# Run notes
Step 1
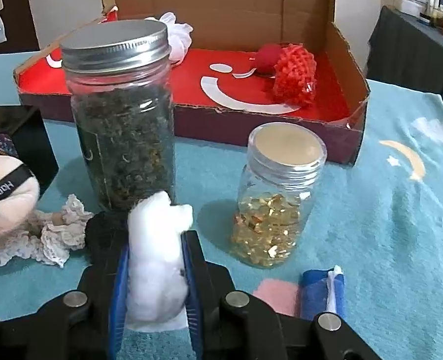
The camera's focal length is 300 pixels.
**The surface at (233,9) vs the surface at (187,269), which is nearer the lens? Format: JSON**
{"answer": "surface at (187,269)"}

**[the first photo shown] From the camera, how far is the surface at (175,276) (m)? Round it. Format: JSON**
{"answer_m": 0.10}

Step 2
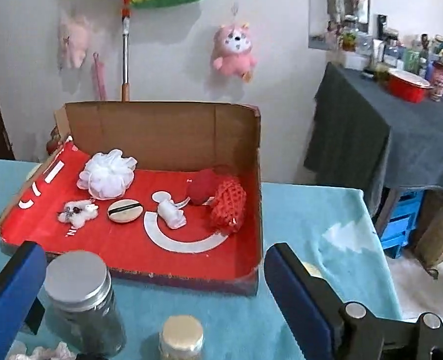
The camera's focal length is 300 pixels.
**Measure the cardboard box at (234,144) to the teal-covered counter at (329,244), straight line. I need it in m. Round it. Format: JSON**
{"answer_m": 0.23}

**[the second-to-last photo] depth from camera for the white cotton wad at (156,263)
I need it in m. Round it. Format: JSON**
{"answer_m": 0.10}

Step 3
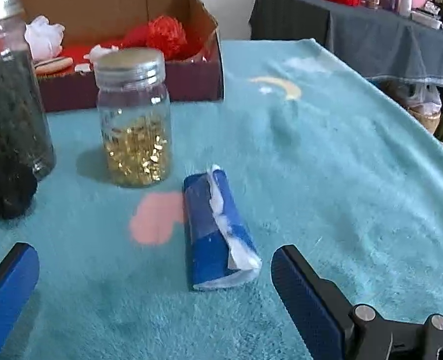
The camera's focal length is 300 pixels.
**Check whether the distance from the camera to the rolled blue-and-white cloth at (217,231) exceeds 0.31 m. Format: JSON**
{"answer": false}

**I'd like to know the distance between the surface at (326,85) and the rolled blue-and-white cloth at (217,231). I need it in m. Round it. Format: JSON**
{"answer_m": 0.27}

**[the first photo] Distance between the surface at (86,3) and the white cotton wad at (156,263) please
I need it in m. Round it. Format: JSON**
{"answer_m": 1.64}

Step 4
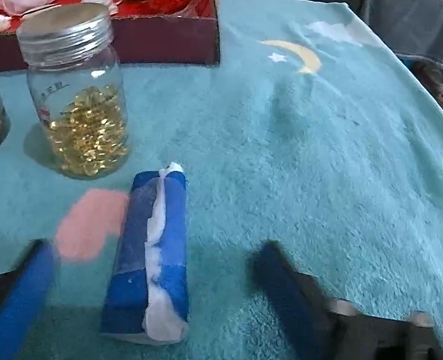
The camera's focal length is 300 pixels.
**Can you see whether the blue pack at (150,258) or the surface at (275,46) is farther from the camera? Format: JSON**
{"answer": "surface at (275,46)"}

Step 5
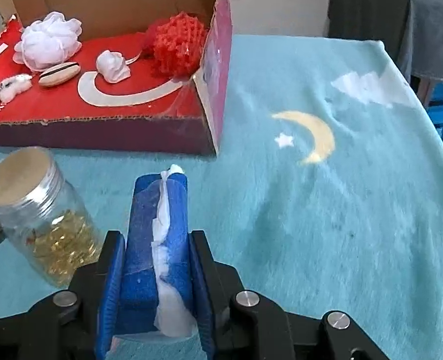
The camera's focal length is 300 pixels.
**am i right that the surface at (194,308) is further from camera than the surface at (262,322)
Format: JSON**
{"answer": true}

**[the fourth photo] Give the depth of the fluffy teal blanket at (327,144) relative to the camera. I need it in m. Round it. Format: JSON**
{"answer_m": 0.18}

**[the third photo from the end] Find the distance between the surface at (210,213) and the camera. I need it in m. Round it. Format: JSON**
{"answer_m": 0.15}

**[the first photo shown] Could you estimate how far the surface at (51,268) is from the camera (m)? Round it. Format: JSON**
{"answer_m": 0.17}

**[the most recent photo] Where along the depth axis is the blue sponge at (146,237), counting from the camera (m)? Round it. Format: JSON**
{"answer_m": 0.11}

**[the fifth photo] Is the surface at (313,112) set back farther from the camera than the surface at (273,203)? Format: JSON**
{"answer": true}

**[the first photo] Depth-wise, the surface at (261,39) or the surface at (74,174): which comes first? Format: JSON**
{"answer": "surface at (74,174)"}

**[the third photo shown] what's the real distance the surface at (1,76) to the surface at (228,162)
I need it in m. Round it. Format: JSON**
{"answer_m": 0.16}

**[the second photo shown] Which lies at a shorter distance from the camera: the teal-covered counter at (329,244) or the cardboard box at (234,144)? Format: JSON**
{"answer": "teal-covered counter"}

